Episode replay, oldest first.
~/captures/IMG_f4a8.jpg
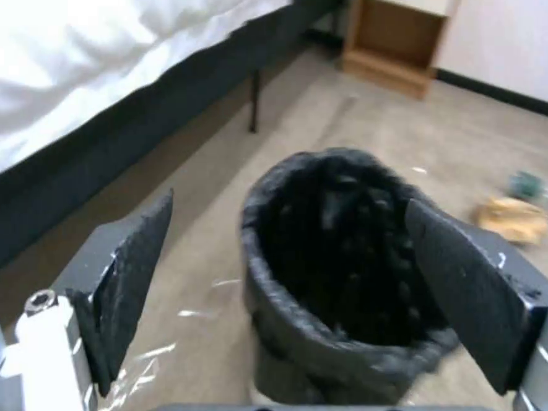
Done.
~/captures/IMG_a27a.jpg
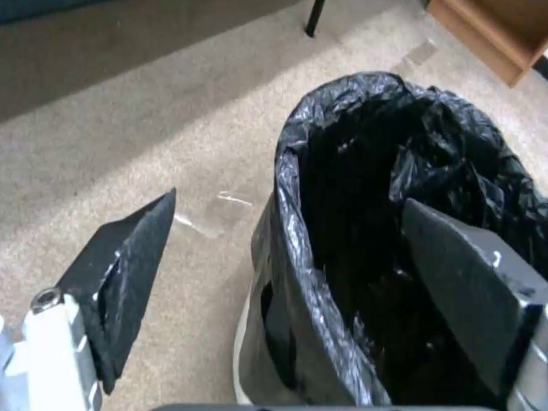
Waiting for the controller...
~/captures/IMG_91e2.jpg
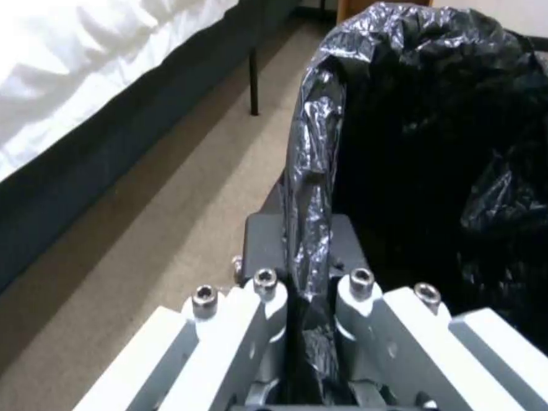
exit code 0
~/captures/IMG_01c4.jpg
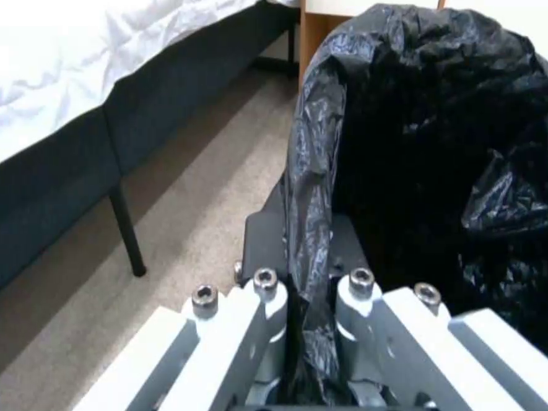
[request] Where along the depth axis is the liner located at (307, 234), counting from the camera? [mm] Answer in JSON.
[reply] {"answer_mm": 101}
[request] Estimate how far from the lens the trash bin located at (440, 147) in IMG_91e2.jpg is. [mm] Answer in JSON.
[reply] {"answer_mm": 185}
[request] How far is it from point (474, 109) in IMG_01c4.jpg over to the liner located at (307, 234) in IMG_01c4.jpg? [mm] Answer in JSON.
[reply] {"answer_mm": 132}
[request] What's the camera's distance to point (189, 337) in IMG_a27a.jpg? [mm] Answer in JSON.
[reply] {"answer_mm": 397}
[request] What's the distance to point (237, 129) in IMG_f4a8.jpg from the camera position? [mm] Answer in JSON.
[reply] {"answer_mm": 1016}
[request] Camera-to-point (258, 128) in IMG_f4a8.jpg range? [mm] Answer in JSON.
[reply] {"answer_mm": 1037}
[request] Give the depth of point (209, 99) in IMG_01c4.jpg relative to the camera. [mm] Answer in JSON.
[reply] {"answer_mm": 759}
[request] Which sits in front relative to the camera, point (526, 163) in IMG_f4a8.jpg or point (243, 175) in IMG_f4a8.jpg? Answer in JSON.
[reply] {"answer": "point (243, 175) in IMG_f4a8.jpg"}
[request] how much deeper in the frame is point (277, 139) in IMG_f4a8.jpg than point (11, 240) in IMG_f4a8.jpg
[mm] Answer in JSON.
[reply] {"answer_mm": 661}
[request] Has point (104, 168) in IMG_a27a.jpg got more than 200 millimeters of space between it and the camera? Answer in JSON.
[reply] {"answer": true}
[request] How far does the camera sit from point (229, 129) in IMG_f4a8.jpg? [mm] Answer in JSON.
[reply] {"answer_mm": 1004}
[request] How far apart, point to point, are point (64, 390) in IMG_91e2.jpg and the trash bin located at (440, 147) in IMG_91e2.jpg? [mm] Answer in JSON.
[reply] {"answer_mm": 576}
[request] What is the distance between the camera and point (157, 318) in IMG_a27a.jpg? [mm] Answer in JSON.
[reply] {"answer_mm": 392}
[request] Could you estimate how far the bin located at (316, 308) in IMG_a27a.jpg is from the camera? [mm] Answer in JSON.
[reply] {"answer_mm": 155}
